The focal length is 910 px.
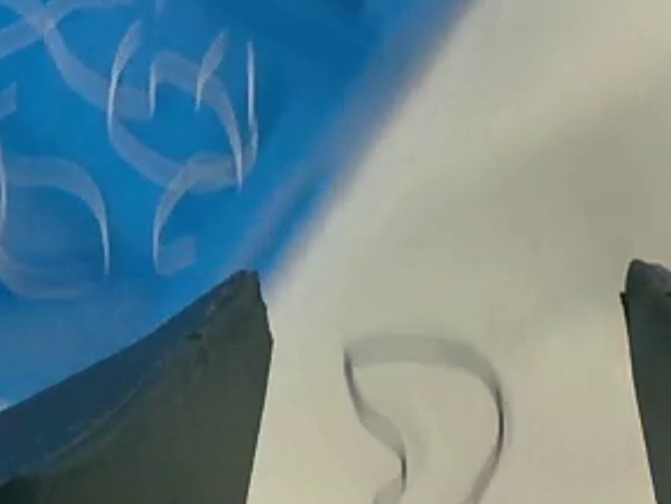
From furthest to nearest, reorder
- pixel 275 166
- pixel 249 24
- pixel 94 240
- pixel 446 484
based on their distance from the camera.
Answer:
1. pixel 94 240
2. pixel 446 484
3. pixel 275 166
4. pixel 249 24

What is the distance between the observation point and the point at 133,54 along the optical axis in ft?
1.235

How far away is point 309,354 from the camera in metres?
0.357

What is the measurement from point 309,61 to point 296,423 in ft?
0.502

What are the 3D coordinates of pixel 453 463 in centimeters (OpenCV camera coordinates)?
(4.4, 7.7, 33.4)

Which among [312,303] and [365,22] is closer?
[365,22]

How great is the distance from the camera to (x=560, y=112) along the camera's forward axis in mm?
307

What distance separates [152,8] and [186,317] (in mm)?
276

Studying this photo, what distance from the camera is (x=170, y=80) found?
14.52 inches

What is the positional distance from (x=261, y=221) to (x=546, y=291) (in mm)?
101

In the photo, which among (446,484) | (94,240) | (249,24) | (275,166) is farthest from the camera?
(94,240)

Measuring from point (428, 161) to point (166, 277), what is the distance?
120mm

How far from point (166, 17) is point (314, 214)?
10.3 cm

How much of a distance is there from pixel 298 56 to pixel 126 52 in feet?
0.435

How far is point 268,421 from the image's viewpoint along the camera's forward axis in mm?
368

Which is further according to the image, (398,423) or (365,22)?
(398,423)

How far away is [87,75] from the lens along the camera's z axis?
0.387 metres

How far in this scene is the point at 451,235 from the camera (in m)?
0.328

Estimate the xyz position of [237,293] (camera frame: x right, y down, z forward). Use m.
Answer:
(-0.014, 0.006, 0.134)

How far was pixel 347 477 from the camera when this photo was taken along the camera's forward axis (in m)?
0.354

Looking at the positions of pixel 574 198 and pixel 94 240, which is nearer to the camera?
pixel 574 198

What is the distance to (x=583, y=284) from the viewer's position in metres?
0.308

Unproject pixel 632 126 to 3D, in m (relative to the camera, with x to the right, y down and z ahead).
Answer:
(0.101, -0.042, 0.296)
